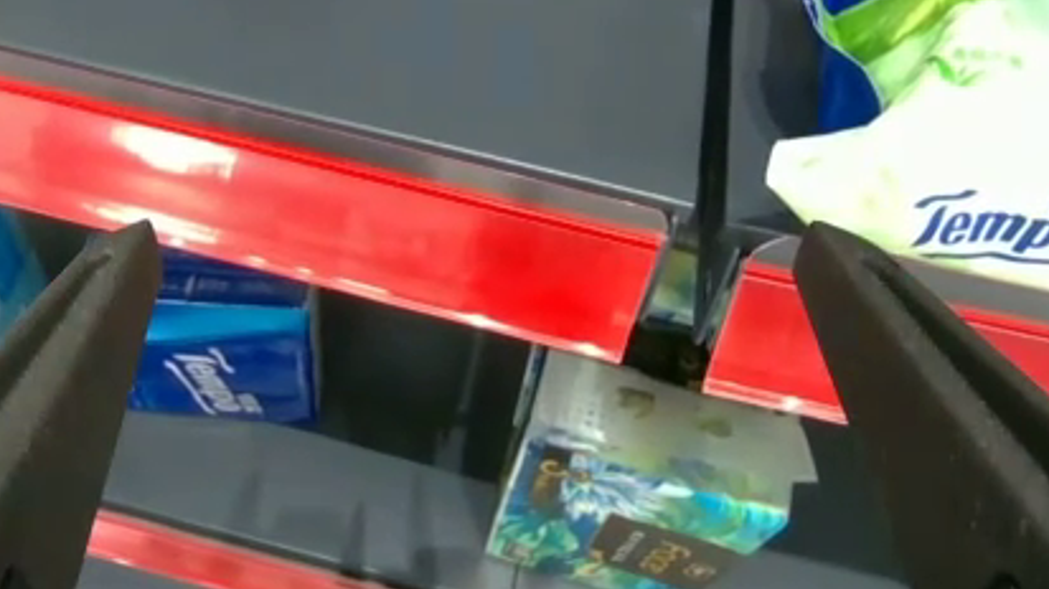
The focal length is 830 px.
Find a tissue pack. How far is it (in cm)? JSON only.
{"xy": [656, 468], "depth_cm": 42.9}
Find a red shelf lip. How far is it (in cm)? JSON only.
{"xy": [148, 547], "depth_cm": 60.6}
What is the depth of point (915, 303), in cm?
10.3
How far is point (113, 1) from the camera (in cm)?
26.7
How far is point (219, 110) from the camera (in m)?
0.25
